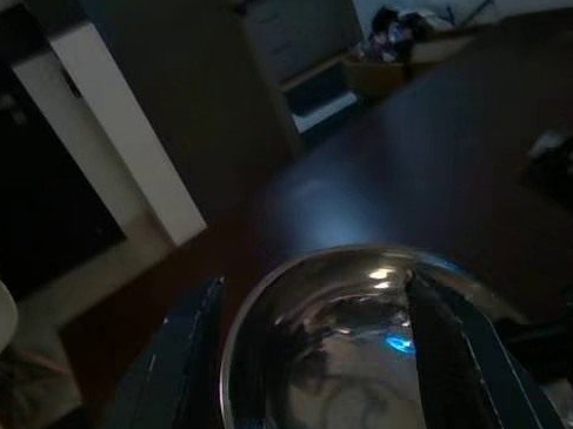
What's the 3D distance point (191, 413) to point (392, 383)? (in millimetres) Number only. -> 241
Quick one: depth of point (392, 383)? (in millimetres) Number only. -> 289
Give me the depth of point (430, 406). (in millimetres) Number only. -> 90
Looking from the camera, how much further away is point (354, 168) than point (553, 326)? (in millimetres) Number only. -> 387
Find the depth of point (191, 413). (in millimetres) Number only. -> 73
